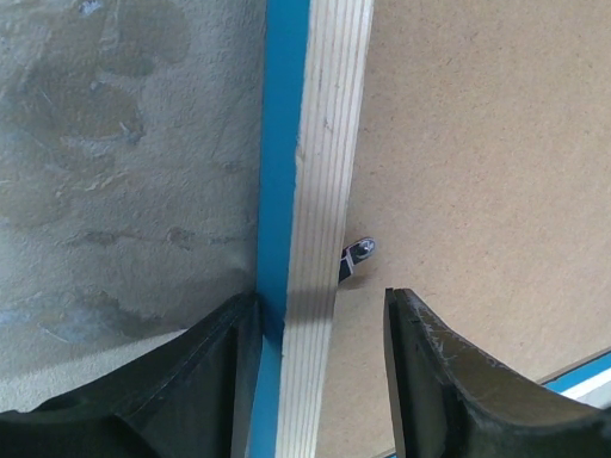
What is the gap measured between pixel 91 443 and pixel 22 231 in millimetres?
75

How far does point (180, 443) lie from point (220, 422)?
0.074 feet

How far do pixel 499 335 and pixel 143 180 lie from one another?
172mm

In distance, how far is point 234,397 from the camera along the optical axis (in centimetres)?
11.3

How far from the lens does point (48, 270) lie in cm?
12.1

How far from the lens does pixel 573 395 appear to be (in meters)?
0.279

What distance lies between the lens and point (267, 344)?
0.149 metres

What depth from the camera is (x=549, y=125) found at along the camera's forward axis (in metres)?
0.165

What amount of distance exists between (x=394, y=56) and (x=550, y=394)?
0.087m

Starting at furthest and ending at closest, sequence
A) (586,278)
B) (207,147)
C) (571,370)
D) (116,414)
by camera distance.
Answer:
(571,370)
(586,278)
(207,147)
(116,414)

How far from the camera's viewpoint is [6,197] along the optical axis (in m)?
0.109

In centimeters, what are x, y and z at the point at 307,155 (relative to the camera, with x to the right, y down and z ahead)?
(0.1, -1.6, 11.5)

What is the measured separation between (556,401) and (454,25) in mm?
96

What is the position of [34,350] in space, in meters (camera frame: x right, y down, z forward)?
(-0.065, 0.029, 0.130)

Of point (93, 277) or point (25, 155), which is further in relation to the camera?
point (93, 277)

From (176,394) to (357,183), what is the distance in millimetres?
81

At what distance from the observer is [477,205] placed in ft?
0.555

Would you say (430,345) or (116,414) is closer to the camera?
(116,414)

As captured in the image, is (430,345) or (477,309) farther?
(477,309)

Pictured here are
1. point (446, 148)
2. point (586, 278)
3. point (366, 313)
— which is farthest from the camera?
point (586, 278)

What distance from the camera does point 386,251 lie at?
0.162m

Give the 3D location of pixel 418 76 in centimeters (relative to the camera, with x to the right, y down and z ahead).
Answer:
(3.0, -4.0, 13.2)

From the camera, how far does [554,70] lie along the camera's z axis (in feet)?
0.500
